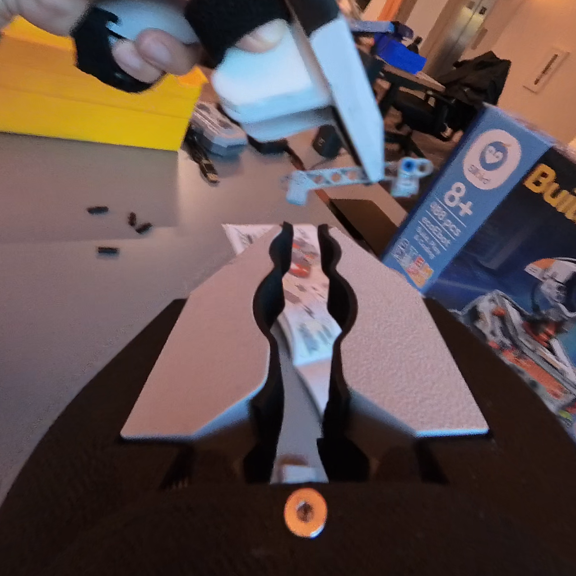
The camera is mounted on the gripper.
Question: Depth to point (201,270), please. [m] Digits only.
Answer: 0.347

Question: Depth to point (64,415), please. [m] Digits only.
Answer: 0.072

Question: Depth to point (197,119), please. [m] Digits only.
Answer: 0.488

Question: Depth to point (545,228), please. [m] Digits only.
Answer: 0.239

Question: Depth to point (485,265), please. [m] Digits only.
Answer: 0.280

Question: Depth to point (422,116), please. [m] Digits only.
Answer: 2.656

Question: For this image, determine the depth of point (177,158). [m] Digits only.
Answer: 0.465

